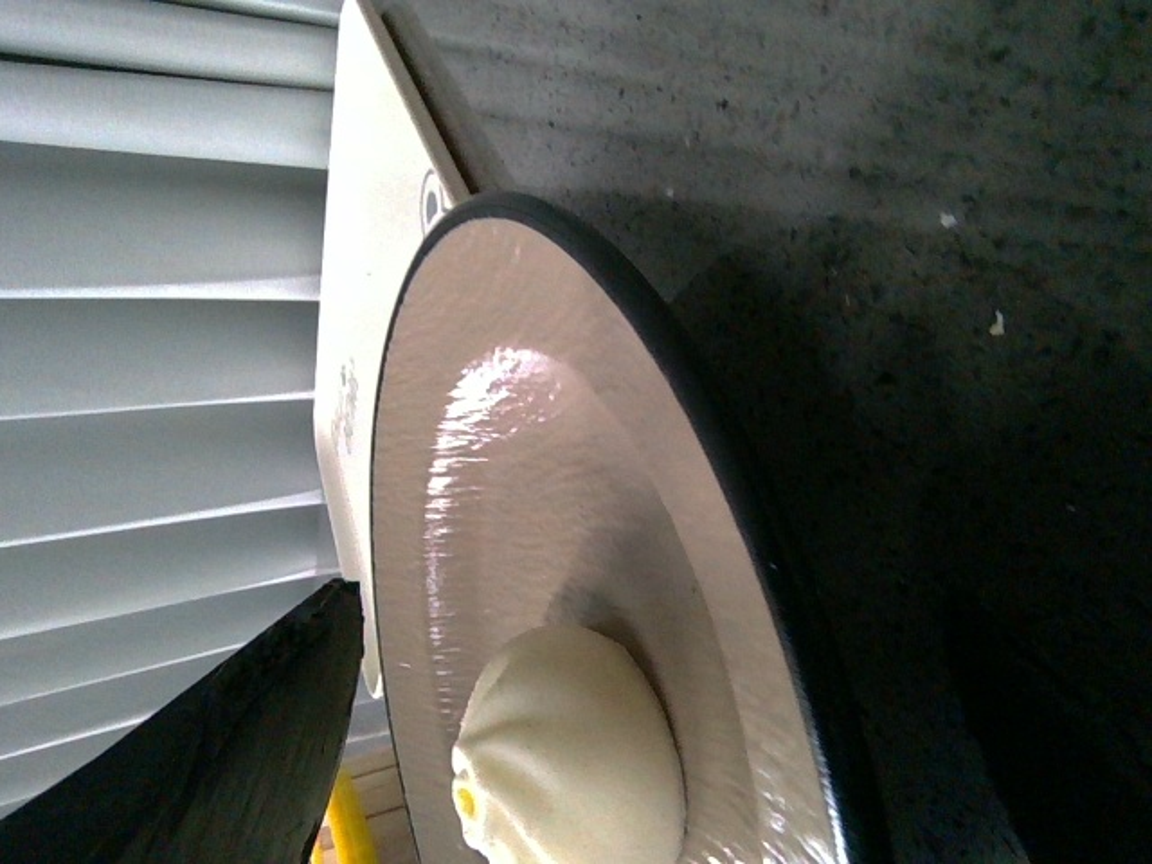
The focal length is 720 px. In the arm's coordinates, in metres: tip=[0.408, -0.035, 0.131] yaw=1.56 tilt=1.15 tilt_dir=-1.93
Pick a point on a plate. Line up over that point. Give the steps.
Plate: pixel (562, 477)
Where the gripper would land: (886, 552)
Gap right in the picture ≈ -0.077 m
Gap up in the picture ≈ -0.003 m
Picture right, in the arm's axes = (cos(yaw), sin(yaw)) = (cos(1.56), sin(1.56)) = (0.011, 1.000)
Picture up, in the arm's axes = (-sin(yaw), cos(yaw)) = (-1.000, 0.011)
Move = gap right * picture right + gap up * picture up = -0.077 * (0.011, 1.000) + (-0.003) * (-1.000, 0.011) = (0.002, -0.077) m
New position = tip + move = (0.408, -0.035) + (0.002, -0.077) = (0.410, -0.112) m
Distance to move = sqrt(0.002^2 + (-0.077)^2) = 0.077 m
Lined up to begin with (within 0.02 m)? 0.077 >= 0.02, so no
